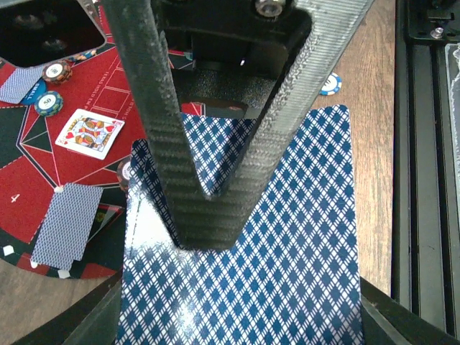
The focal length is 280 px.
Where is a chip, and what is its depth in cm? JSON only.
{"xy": [50, 102], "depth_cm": 41.0}
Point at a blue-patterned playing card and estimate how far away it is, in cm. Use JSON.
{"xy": [284, 287], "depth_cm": 6.9}
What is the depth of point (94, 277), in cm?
31.2
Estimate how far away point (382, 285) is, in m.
0.280
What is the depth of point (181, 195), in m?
0.071
